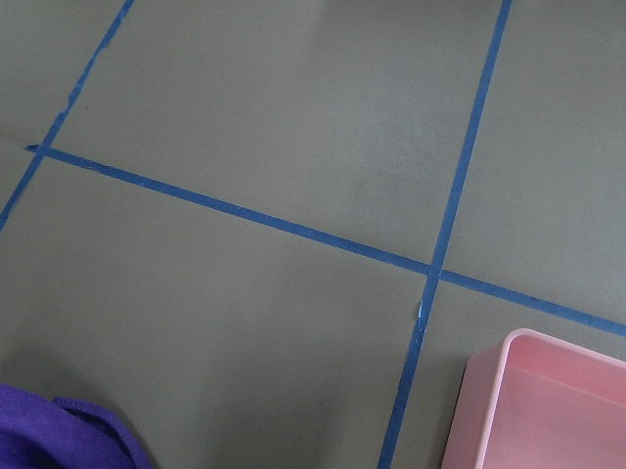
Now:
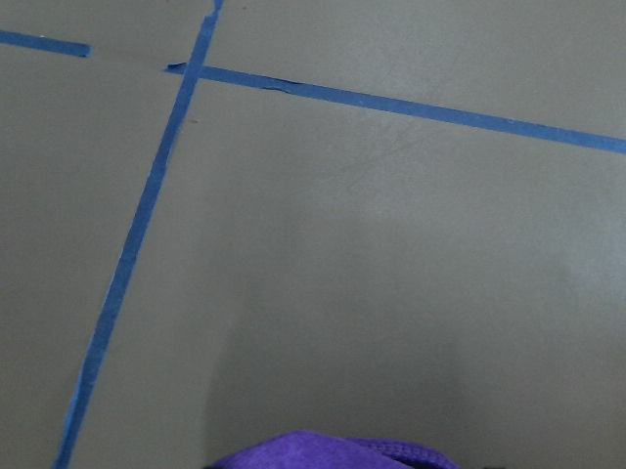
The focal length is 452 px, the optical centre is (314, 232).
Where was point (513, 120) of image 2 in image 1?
[238, 206]
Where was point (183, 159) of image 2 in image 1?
[20, 211]
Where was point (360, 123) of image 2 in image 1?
[137, 198]
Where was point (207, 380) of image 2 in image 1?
[0, 351]
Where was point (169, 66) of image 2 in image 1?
[28, 146]
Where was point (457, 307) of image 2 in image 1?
[161, 327]
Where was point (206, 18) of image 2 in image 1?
[60, 113]
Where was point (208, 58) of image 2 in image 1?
[54, 142]
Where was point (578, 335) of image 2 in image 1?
[231, 354]
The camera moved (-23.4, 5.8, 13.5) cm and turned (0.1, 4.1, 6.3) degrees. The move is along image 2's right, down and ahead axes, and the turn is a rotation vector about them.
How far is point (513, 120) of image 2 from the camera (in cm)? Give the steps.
Same point in image 1: (238, 206)
Lens distortion: small
Corrected for the turn = (238, 206) rotated by (-0.1, -4.1, -6.3) degrees = (202, 217)
Shift in x = 202 - 513 = -311 px
Pixels from centre = 202 - 314 = -112 px
Depth = (focal length * move right - pixels from centre * move ahead) / shift = (452 * (-23.4) - (-112) * 13.5) / (-311) = (-10576.8 - (-1512)) / (-311) = -9064.8 / (-311) = 29.1 cm
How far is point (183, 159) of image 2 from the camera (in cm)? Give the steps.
Same point in image 1: (20, 211)
Lens distortion: small
Corrected for the turn = (20, 211) rotated by (-0.1, -4.1, -6.3) degrees = (-29, 247)
Shift in x = -29 - 183 = -212 px
Pixels from centre = -29 - 314 = -343 px
Depth = (focal length * move right - pixels from centre * move ahead) / shift = (452 * (-23.4) - (-343) * 13.5) / (-212) = (-10576.8 - (-4630.5)) / (-212) = -5946.3 / (-212) = 28.0 cm
